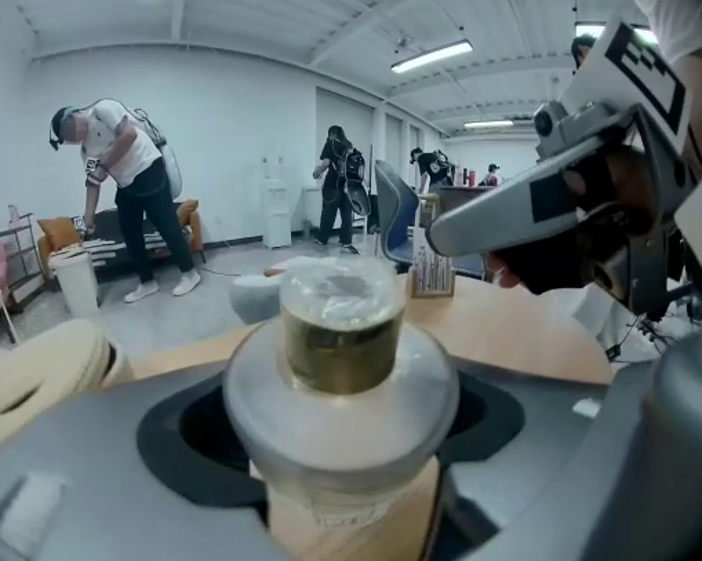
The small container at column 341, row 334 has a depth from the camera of 3 inches.
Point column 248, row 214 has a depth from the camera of 104 inches.
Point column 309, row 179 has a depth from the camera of 123 inches.
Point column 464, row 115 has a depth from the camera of 154 inches.
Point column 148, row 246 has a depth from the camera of 56 inches.
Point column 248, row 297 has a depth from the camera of 27 inches.
